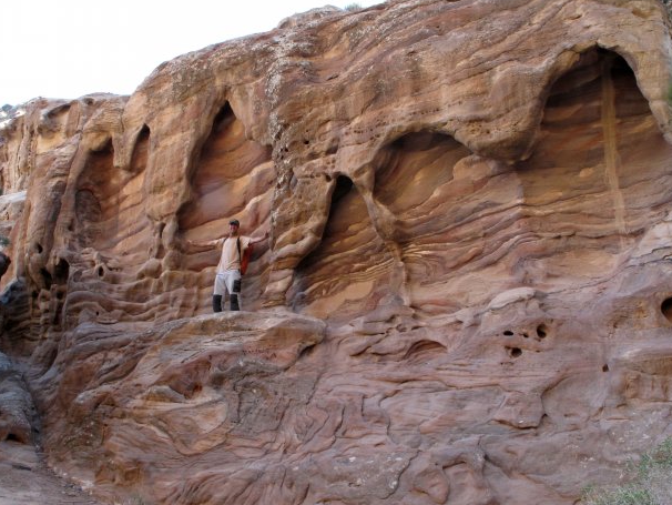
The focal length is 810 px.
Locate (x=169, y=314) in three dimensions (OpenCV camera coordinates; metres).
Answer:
(-3.13, 1.16, 15.17)

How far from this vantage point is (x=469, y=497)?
28.1 ft

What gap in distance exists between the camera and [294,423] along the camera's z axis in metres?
10.9

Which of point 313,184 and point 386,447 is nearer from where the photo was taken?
point 386,447

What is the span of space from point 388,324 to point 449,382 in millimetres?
1750

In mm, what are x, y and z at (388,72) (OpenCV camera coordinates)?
(829, -2827, 12768)

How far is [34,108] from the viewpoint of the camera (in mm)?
27874

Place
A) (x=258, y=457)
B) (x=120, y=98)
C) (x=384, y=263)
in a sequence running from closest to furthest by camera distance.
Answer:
(x=258, y=457) → (x=384, y=263) → (x=120, y=98)

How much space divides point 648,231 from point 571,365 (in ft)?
7.22

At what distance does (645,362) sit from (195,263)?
361 inches

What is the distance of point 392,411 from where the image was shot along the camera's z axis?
10276mm

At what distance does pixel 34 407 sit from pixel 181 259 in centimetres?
392

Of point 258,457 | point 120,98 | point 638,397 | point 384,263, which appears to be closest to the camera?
point 638,397

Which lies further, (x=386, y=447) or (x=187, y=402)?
(x=187, y=402)

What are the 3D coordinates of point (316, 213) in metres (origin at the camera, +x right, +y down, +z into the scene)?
(-0.32, -0.64, 13.31)

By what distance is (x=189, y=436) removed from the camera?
454 inches

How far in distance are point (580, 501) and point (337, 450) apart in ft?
10.1

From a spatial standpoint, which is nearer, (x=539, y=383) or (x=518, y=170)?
(x=539, y=383)

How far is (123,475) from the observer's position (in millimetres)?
11897

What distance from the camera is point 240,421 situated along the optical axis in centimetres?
1133

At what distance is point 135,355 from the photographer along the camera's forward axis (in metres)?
13.7

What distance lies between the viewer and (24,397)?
15.3 meters

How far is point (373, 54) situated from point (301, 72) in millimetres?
1552
